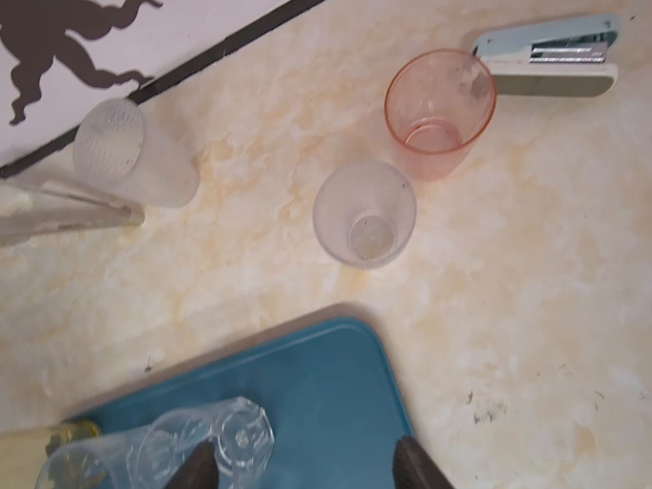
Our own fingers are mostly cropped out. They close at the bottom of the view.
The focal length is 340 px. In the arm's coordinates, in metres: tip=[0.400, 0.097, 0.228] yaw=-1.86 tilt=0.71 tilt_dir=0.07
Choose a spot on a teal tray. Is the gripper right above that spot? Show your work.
Teal tray: pixel (319, 378)
Spot straight below the gripper: (379, 381)
Error right in the image ~ -0.053 m
Error up in the image ~ 0.001 m
Image right, in the arm's axes = (cos(yaw), sin(yaw)) = (cos(-1.86), sin(-1.86)) = (-0.285, -0.958)
Image up, in the arm's axes = (-sin(yaw), cos(yaw)) = (0.958, -0.285)
Move = error right * image right + error up * image up = -0.053 * (-0.285, -0.958) + 0.001 * (0.958, -0.285) = (0.016, 0.050) m
New position = tip + move = (0.400, 0.097) + (0.016, 0.050) = (0.416, 0.147) m
Length of the move = sqrt(0.016**2 + 0.050**2) = 0.052 m
Lined up (within 0.02 m)? 0.052 >= 0.02, so no
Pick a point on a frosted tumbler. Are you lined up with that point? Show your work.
Frosted tumbler: pixel (113, 128)
Spot straight below the gripper: (379, 381)
Error right in the image ~ -0.216 m
Error up in the image ~ 0.203 m
Image right, in the arm's axes = (cos(yaw), sin(yaw)) = (cos(-1.86), sin(-1.86)) = (-0.285, -0.958)
Image up, in the arm's axes = (-sin(yaw), cos(yaw)) = (0.958, -0.285)
Move = error right * image right + error up * image up = -0.216 * (-0.285, -0.958) + 0.203 * (0.958, -0.285) = (0.256, 0.149) m
New position = tip + move = (0.400, 0.097) + (0.256, 0.149) = (0.656, 0.246) m
Length of the move = sqrt(0.256**2 + 0.149**2) = 0.296 m
Lined up (within 0.02 m)? 0.296 >= 0.02, so no
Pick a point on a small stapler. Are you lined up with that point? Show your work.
Small stapler: pixel (543, 59)
Spot straight below the gripper: (379, 381)
Error right in the image ~ 0.142 m
Error up in the image ~ 0.242 m
Image right, in the arm's axes = (cos(yaw), sin(yaw)) = (cos(-1.86), sin(-1.86)) = (-0.285, -0.958)
Image up, in the arm's axes = (-sin(yaw), cos(yaw)) = (0.958, -0.285)
Move = error right * image right + error up * image up = 0.142 * (-0.285, -0.958) + 0.242 * (0.958, -0.285) = (0.191, -0.205) m
New position = tip + move = (0.400, 0.097) + (0.191, -0.205) = (0.591, -0.108) m
Length of the move = sqrt(0.191**2 + (-0.205)**2) = 0.280 m
Lined up (within 0.02 m)? 0.280 >= 0.02, so no
